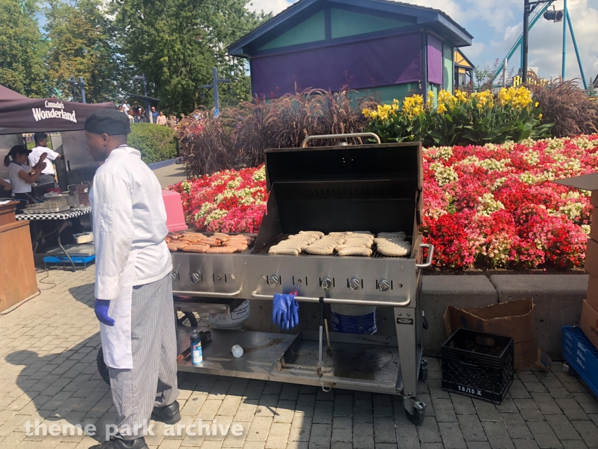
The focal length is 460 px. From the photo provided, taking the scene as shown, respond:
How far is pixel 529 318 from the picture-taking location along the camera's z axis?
365 centimetres

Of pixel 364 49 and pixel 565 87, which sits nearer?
pixel 565 87

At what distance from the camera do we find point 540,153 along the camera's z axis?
6.58m

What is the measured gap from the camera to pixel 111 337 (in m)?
2.90

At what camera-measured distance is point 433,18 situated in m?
12.2

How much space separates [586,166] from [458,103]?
237cm

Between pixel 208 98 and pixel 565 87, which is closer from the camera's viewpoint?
pixel 565 87

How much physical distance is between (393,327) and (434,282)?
544 millimetres

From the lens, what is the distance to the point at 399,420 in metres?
3.31

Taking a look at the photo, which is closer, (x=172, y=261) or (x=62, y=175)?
(x=172, y=261)

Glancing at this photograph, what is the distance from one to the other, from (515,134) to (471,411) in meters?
5.68

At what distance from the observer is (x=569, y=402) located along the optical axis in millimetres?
3365

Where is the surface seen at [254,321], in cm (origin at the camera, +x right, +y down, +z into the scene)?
(-44, 98, 465)

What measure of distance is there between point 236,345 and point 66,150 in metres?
8.98

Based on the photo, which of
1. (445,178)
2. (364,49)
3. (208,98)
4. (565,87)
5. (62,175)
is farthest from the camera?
(208,98)

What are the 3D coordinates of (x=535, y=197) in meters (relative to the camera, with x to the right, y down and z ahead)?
(2.56, -0.29, 4.99)

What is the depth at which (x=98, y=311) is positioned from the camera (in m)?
2.76

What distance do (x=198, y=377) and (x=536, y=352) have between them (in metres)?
2.86

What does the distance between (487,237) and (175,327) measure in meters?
2.98

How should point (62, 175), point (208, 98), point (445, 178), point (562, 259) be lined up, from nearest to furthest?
point (562, 259), point (445, 178), point (62, 175), point (208, 98)

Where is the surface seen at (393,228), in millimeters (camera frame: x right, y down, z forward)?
(841, 39, 4090)

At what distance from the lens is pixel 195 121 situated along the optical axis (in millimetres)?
9820

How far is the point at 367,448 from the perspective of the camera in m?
3.03
